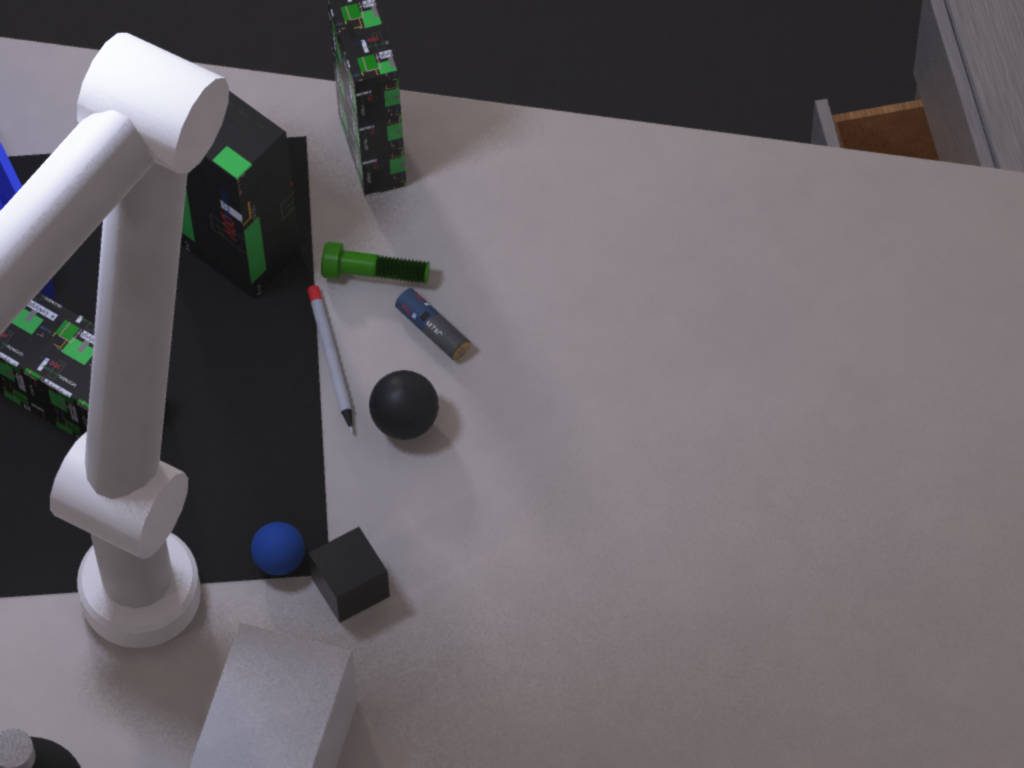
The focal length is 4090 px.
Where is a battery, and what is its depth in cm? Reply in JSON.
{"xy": [432, 324], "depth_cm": 337.0}
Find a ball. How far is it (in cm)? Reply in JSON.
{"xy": [403, 404], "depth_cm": 329.6}
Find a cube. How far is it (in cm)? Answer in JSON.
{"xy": [349, 574], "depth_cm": 323.1}
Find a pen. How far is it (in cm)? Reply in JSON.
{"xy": [331, 354], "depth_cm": 336.8}
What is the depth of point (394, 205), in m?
3.450
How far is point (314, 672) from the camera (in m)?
3.138
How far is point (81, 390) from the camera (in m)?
3.284
